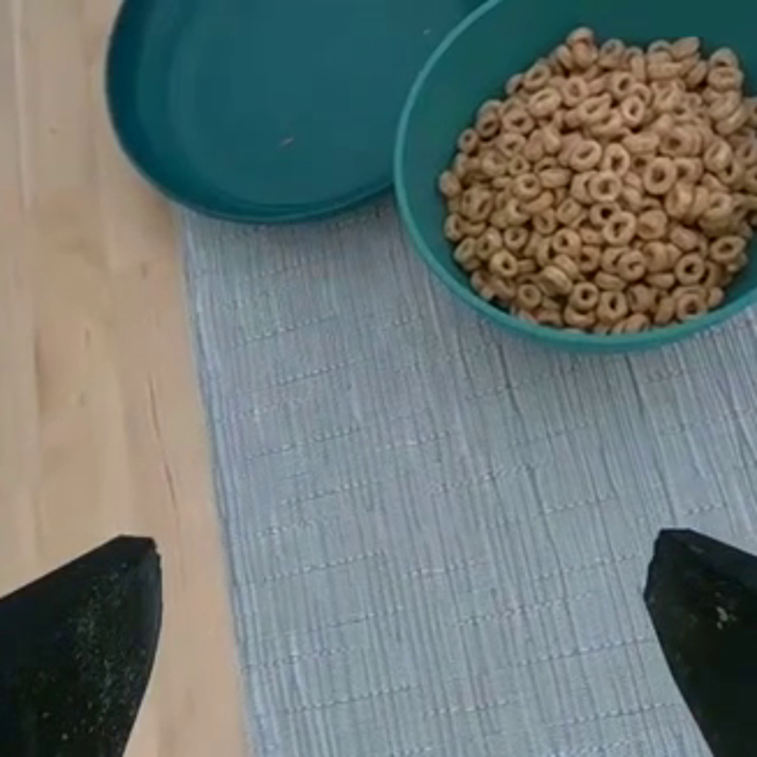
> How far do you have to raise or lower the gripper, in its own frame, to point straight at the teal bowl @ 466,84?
7.7 cm up
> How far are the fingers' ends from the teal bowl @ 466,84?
24.9 cm
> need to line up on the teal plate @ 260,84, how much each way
5.2 cm to the left, then 8.2 cm up
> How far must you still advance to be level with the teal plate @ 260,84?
32.3 cm
